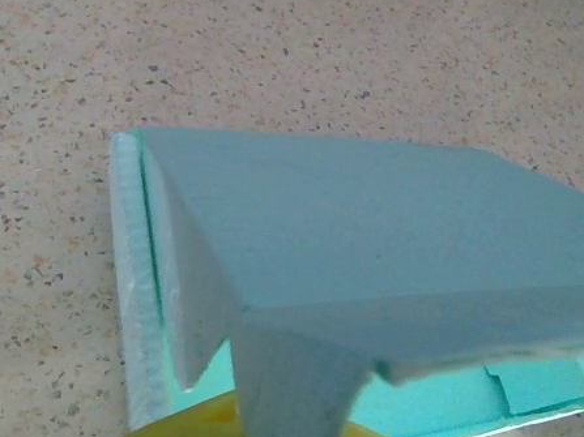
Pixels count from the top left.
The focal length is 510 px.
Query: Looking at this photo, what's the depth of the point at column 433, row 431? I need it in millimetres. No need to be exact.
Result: 191
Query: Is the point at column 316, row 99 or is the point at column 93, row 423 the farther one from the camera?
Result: point at column 316, row 99
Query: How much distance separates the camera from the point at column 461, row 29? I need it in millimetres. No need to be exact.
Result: 334
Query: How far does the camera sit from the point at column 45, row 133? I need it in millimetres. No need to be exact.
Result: 195
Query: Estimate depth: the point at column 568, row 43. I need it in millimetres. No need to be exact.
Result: 371
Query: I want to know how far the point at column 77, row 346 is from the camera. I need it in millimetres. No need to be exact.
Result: 161
